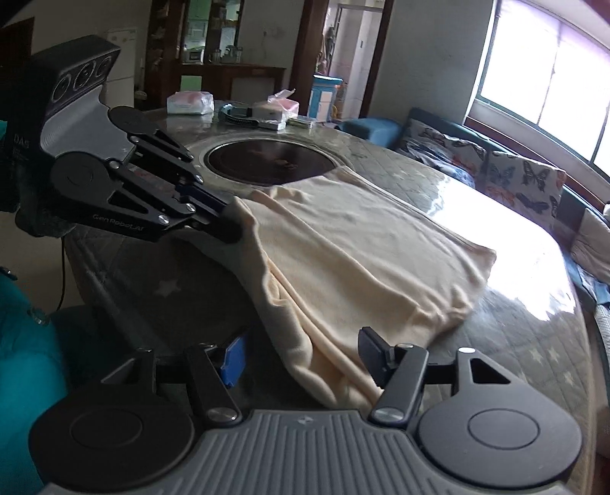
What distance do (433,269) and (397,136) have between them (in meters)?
1.83

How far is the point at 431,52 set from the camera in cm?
153.7

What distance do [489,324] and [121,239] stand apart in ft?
1.35

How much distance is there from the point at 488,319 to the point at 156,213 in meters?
0.32

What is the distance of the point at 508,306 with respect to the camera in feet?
0.92

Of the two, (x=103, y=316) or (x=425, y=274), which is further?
(x=425, y=274)

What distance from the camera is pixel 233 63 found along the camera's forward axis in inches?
83.59

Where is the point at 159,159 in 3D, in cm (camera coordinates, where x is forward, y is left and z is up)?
(19.3, 11.9, 8.5)

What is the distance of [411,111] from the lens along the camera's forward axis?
1777 mm

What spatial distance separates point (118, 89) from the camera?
109.68 inches

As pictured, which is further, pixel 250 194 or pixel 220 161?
pixel 220 161

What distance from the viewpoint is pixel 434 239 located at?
0.35 metres

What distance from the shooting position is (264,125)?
24.78 inches

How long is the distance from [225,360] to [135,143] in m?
0.18

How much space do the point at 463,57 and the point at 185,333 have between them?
7.795ft

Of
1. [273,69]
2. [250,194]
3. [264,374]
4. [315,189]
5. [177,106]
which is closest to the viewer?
[264,374]

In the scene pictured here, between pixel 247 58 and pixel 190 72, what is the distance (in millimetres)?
614

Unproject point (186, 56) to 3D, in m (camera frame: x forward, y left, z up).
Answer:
(3.090, 1.821, 3.160)

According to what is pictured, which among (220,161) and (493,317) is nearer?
(493,317)

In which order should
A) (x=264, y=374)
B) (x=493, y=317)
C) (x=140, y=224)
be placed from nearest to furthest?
(x=140, y=224) < (x=264, y=374) < (x=493, y=317)

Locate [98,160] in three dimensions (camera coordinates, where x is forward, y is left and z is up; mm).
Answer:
(139, 137, 70)

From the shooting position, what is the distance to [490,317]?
0.855 ft

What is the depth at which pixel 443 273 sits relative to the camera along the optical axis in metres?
0.29
